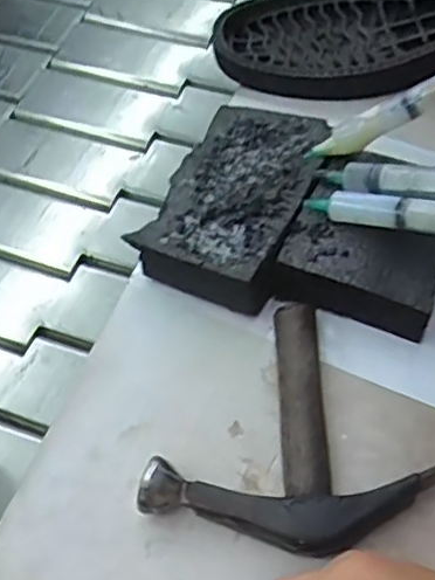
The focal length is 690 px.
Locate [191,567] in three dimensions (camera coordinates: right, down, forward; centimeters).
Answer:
(-1.3, 13.4, 32.5)

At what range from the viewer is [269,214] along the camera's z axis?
1.306ft

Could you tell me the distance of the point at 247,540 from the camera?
0.327 metres

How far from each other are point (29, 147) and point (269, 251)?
279 mm

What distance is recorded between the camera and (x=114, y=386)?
0.382 m

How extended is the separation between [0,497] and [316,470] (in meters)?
0.202

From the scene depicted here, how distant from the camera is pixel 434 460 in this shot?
33.7 cm

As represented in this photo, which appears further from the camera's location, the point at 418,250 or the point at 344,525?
the point at 418,250

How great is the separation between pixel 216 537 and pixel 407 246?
0.596 feet

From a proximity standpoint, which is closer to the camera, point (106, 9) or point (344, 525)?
point (344, 525)

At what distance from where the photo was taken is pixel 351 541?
12.37 inches

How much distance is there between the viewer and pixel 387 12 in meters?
0.513

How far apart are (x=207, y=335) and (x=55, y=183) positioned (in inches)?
8.97

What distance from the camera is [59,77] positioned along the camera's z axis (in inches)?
24.64

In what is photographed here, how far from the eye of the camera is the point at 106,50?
2.099 feet

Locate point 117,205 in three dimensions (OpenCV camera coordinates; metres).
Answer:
(-0.074, -0.062, 0.529)

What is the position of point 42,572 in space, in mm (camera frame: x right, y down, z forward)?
(-84, 137, 330)

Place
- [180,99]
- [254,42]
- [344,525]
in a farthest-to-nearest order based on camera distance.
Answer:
[180,99], [254,42], [344,525]

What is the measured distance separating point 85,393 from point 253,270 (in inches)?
4.48

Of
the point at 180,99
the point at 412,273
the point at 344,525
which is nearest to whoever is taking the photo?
the point at 344,525

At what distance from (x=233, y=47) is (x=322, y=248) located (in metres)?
0.208

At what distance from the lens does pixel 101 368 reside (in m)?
0.389

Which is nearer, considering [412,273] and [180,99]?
[412,273]
